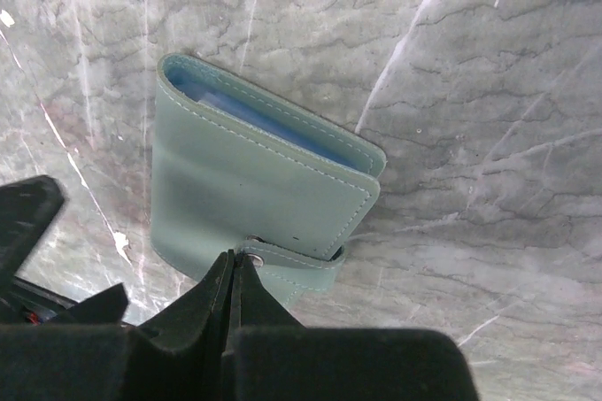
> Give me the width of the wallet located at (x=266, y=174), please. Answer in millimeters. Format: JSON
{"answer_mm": 78}
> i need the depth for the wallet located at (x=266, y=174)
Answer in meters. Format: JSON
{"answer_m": 0.128}
